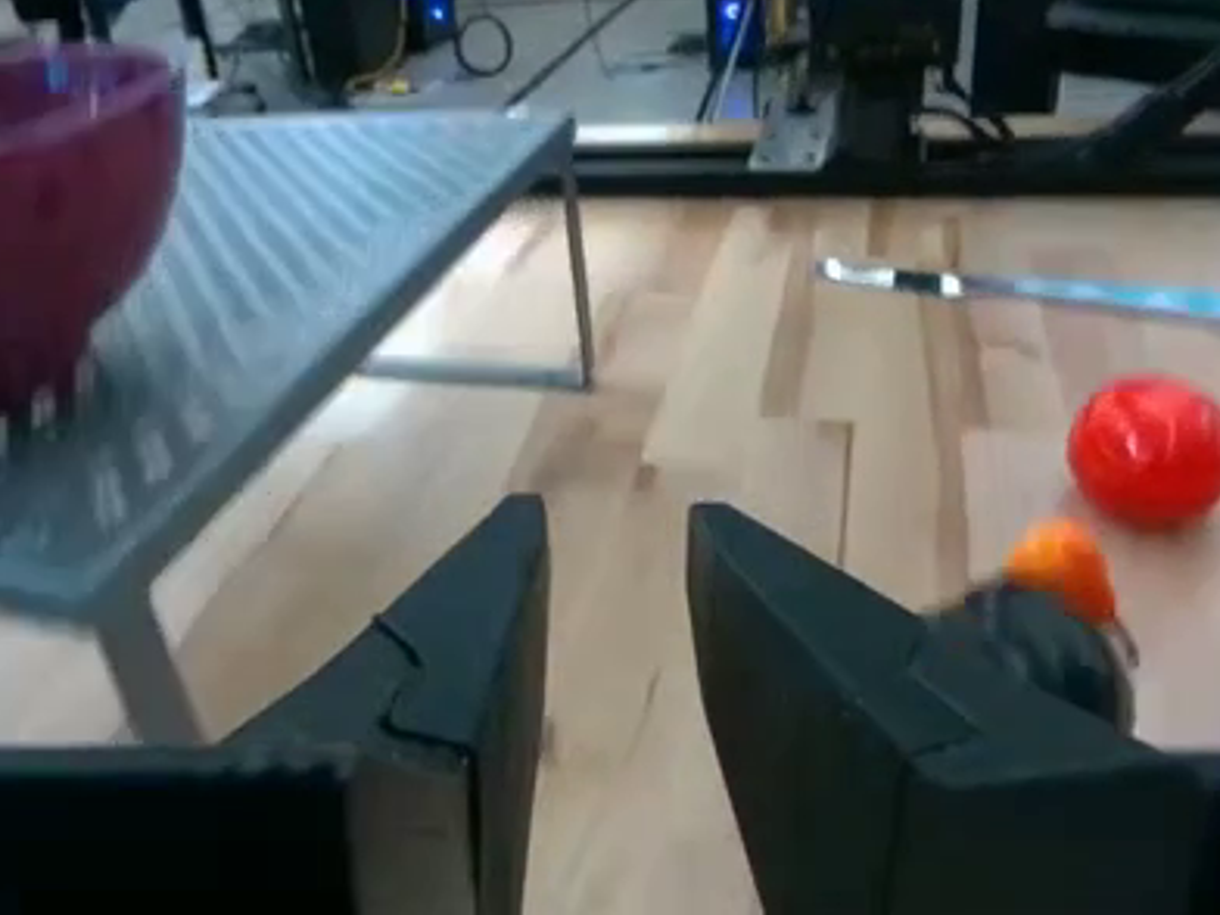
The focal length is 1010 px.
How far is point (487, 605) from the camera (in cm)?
7.8
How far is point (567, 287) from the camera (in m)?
0.61
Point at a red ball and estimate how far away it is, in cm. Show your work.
Position in the image: (1156, 452)
Opposite edges: (1110, 516), (1194, 389)
Span in pixels = √((1194 - 1110)² + (516 - 389)²) = 152 px
Actual span ≈ 5.3 cm
Depth = focal length · actual span / span in pixels = 1010 · 5.3 / 152 = 35.2 cm
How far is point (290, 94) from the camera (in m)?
4.65
